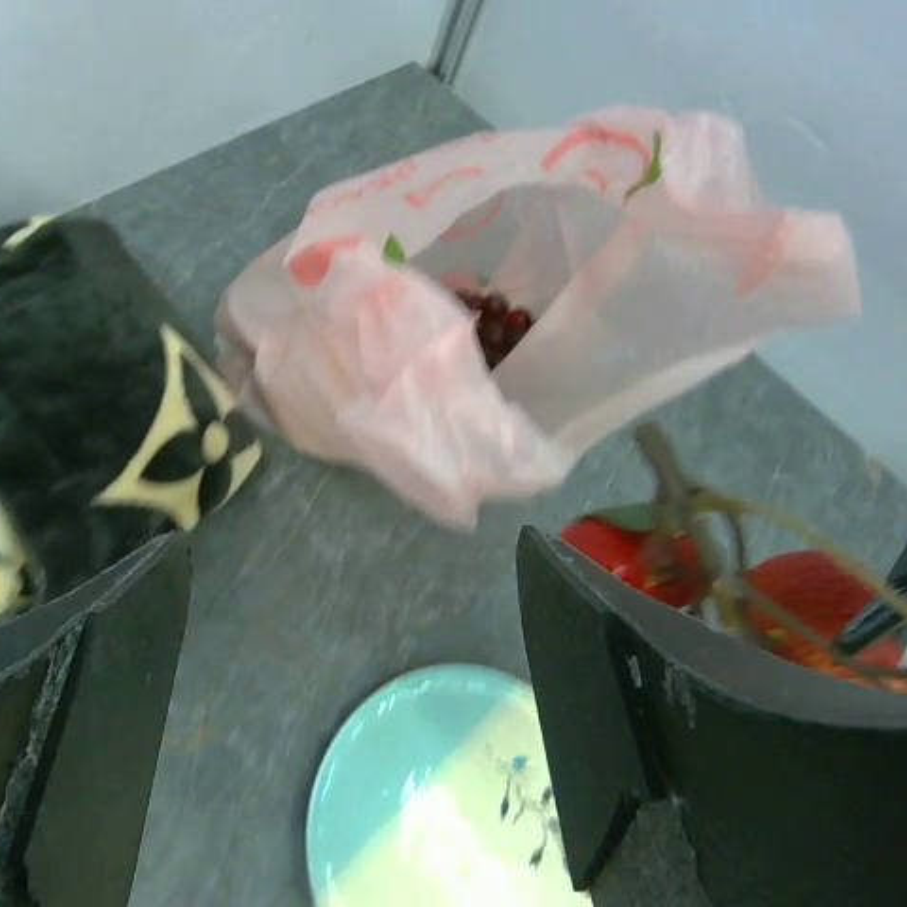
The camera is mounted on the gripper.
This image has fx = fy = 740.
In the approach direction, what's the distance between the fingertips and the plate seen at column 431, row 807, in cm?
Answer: Still 4.5 centimeters.
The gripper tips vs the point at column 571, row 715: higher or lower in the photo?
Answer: The gripper tips are higher in the photo.
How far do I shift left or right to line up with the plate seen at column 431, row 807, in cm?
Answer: Just about 4.7 centimeters to the right.
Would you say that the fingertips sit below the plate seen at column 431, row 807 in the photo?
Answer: No.
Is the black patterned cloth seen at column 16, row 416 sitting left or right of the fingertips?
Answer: Left, judging by the image.
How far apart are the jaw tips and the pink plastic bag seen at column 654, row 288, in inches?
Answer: 15.6 inches.
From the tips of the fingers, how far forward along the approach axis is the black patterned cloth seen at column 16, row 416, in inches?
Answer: Roughly 8.9 inches ahead of the tips.
